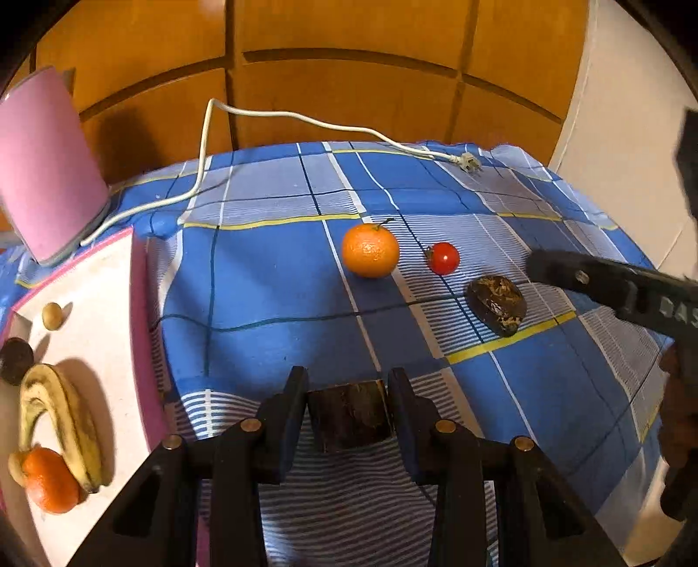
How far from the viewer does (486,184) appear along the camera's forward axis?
0.337 meters

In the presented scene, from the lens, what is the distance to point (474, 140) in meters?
0.434

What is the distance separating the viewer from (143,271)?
15.3 centimetres

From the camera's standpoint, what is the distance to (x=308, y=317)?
0.543ft

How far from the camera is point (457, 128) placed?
407 millimetres

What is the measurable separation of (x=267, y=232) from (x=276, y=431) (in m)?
0.177

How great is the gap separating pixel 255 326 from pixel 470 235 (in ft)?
0.706

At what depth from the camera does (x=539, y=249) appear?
0.818 feet

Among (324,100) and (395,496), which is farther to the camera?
(324,100)

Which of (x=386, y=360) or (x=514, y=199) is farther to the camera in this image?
(x=514, y=199)

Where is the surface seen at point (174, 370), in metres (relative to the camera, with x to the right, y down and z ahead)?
(-0.088, 0.034, 0.114)

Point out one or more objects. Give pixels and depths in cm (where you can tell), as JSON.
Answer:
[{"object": "white tray", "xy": [105, 314]}, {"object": "banana", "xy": [61, 419]}, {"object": "small dark brown fruit", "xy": [349, 415], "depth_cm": 9.4}, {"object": "red tomato", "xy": [444, 257], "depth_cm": 18.9}, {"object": "pink electric kettle", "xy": [42, 175]}, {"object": "dark rough fruit", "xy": [497, 304], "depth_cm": 15.9}]

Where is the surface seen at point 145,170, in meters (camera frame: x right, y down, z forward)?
(-0.333, -0.221, 0.309)

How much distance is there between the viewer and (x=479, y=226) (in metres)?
0.256

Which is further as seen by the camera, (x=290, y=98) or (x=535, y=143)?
(x=535, y=143)

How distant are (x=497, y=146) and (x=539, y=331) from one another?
49.7 cm

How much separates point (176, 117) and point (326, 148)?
246 millimetres

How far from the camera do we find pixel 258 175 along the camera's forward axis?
0.924 ft
